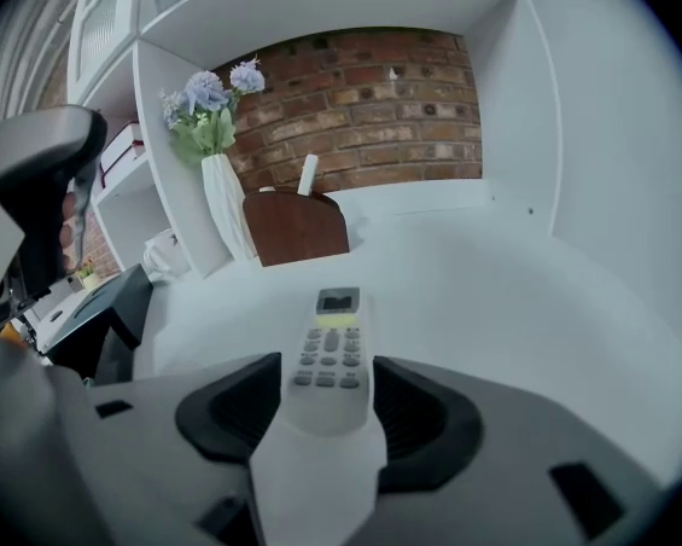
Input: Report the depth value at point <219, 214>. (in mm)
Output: About 278 mm
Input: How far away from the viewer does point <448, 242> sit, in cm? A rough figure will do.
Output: About 29 cm
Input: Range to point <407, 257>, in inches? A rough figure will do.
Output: About 10 in
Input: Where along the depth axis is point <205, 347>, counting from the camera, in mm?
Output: About 157 mm
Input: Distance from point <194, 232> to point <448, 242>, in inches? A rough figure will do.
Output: About 18 in
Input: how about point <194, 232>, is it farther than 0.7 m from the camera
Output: No
